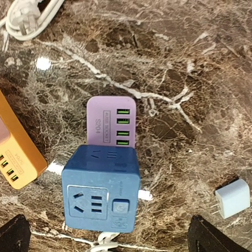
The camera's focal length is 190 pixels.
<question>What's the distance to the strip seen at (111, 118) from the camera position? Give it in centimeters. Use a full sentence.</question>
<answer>The camera sees the strip seen at (111, 118) at a depth of 18.6 cm.</answer>
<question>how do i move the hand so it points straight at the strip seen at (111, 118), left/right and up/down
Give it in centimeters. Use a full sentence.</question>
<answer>To aim the arm at the strip seen at (111, 118), jog it 0.2 cm to the right and 2.0 cm up.</answer>
